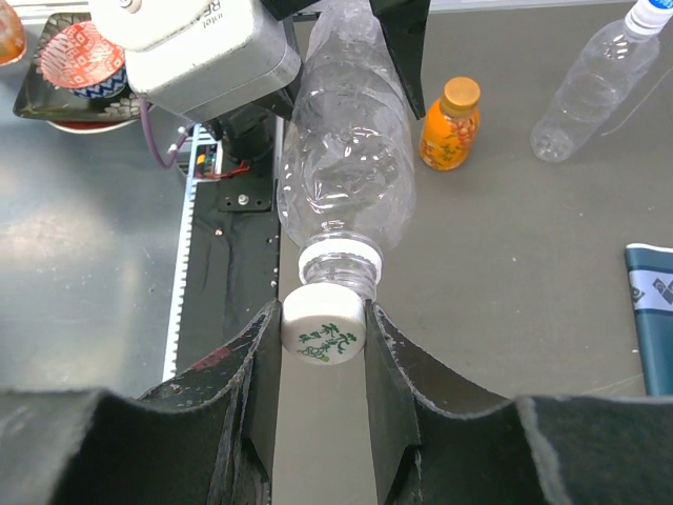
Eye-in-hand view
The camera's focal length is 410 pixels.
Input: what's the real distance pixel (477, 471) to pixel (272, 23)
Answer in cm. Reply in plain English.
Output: As the crow flies, pixel (477, 471) to pixel (272, 23) is 10.2 cm.
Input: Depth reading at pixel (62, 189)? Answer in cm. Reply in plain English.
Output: The distance between the lens and pixel (62, 189) is 56.1 cm.
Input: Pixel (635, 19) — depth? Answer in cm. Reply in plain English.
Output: From the look of it, pixel (635, 19) is 35.5 cm from the camera.
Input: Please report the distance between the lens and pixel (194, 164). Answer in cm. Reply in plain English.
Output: The distance from the camera to pixel (194, 164) is 56.4 cm.
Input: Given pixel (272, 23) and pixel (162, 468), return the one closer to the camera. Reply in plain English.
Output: When pixel (272, 23) and pixel (162, 468) are compared by distance to the camera, the closer is pixel (162, 468).
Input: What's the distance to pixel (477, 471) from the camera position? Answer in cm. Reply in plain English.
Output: From where the picture was taken, pixel (477, 471) is about 4.9 cm away.
